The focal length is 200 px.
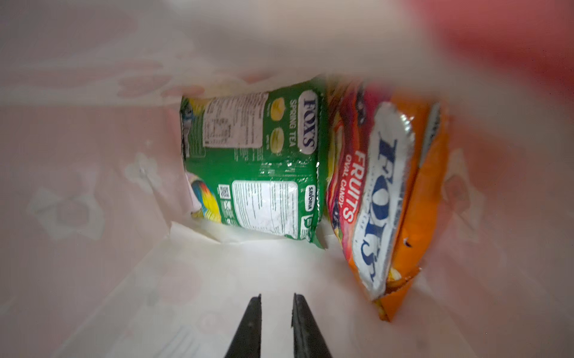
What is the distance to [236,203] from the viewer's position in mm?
178

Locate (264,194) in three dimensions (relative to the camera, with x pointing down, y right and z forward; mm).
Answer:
(2, -11, 168)

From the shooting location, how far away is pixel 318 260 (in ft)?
0.610

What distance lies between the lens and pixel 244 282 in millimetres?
187

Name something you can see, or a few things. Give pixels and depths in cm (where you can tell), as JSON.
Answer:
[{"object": "red-orange packet", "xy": [388, 191]}, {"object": "green packet", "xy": [258, 161], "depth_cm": 16.0}]

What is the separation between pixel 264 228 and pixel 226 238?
0.172 feet

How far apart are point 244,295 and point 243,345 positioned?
0.125 metres

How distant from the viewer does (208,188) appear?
7.18 inches

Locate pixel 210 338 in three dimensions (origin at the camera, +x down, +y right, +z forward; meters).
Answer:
(0.114, -0.055, 0.168)

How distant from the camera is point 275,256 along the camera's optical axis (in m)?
0.195

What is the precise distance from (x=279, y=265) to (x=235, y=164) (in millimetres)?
97

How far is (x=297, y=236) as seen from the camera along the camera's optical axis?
18.7cm

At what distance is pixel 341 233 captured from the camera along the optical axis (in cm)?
16.1

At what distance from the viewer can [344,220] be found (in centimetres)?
15.4

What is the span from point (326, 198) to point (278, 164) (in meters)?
0.050
